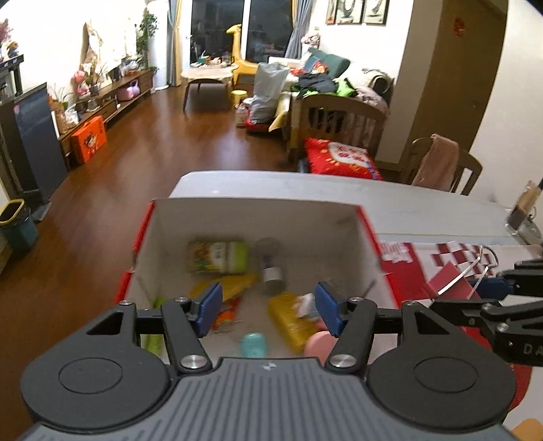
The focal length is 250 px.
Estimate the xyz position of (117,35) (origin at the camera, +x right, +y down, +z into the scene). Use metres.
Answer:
(-2.027, -2.574, 2.215)

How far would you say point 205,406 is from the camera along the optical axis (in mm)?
42

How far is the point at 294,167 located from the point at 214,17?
3.640 meters

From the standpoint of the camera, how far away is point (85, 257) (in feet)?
3.906

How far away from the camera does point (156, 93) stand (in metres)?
3.529

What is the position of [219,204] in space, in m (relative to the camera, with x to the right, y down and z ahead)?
(-0.063, -0.029, 0.318)

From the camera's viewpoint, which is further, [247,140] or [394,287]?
[247,140]

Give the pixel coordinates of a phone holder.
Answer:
(515, 217)

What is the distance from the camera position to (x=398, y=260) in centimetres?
40.8

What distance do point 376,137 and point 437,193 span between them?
0.734 metres

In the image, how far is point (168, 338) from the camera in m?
0.073

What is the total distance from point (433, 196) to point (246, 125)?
216.8cm

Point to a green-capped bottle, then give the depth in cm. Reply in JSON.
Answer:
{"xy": [219, 257], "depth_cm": 33.0}

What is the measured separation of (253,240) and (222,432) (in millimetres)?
326

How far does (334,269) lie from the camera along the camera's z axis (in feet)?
1.245

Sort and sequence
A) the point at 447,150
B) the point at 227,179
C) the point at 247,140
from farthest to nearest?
1. the point at 247,140
2. the point at 447,150
3. the point at 227,179

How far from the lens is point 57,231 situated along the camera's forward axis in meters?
1.287

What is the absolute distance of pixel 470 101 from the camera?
167.6 cm

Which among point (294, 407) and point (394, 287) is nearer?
point (294, 407)
